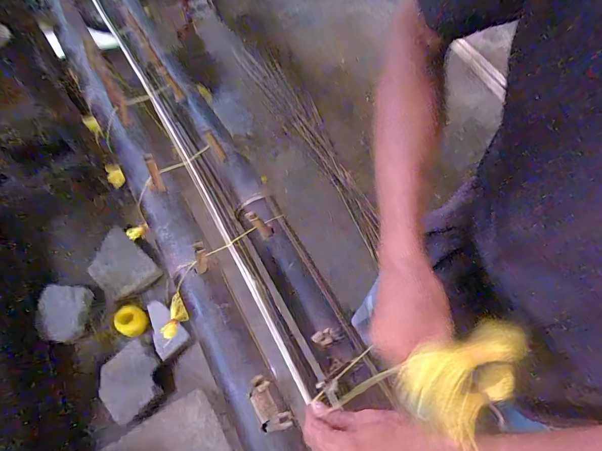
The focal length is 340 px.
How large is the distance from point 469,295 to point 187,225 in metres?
0.362

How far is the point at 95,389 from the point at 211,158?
1092 mm

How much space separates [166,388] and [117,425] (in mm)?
167

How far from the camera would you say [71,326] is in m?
1.213

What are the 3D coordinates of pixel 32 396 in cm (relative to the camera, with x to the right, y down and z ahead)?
(-84.8, 53.9, 107.7)

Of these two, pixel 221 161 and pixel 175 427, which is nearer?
pixel 221 161

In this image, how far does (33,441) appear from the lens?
1003 millimetres

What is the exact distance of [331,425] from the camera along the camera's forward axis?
0.302 meters

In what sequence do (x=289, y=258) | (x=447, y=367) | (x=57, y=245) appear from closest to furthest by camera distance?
(x=447, y=367), (x=289, y=258), (x=57, y=245)

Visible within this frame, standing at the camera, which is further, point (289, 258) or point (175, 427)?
point (175, 427)

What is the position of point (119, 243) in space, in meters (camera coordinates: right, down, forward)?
(-0.713, 0.072, 1.338)

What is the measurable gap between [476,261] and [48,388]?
135.6 centimetres

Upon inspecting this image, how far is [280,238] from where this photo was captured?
0.449 metres

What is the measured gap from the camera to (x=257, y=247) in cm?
43.6

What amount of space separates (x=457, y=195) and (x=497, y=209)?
36 mm

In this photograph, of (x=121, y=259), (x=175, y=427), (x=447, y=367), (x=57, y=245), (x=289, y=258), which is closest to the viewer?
(x=447, y=367)

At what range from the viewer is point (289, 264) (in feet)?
1.417

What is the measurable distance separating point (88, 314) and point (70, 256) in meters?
0.221

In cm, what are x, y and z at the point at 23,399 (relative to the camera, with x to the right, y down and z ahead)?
(-86.3, 54.1, 105.9)

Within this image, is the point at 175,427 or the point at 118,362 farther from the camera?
the point at 118,362

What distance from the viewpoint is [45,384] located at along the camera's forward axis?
3.637 ft

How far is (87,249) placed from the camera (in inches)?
50.29

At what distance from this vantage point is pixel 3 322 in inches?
43.30
